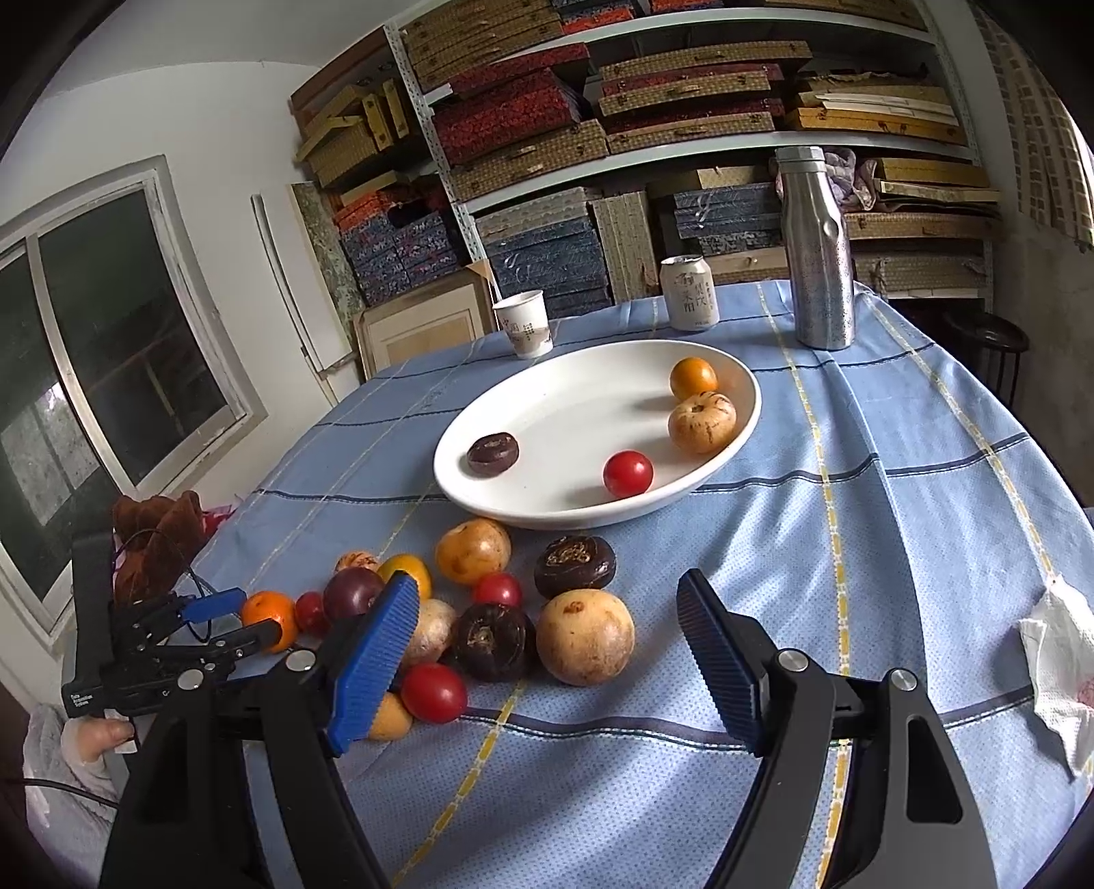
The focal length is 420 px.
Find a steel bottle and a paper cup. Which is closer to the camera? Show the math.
Steel bottle: at (818, 253), depth ≈ 31.0 cm
Paper cup: at (522, 332), depth ≈ 55.4 cm
Comparison: 31.0 < 55.4
Closer: steel bottle
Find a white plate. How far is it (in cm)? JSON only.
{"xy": [587, 513], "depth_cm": 21.9}
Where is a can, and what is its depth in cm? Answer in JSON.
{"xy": [690, 293], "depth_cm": 45.3}
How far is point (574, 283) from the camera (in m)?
1.357
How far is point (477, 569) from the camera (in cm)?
22.9
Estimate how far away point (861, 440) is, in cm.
22.7
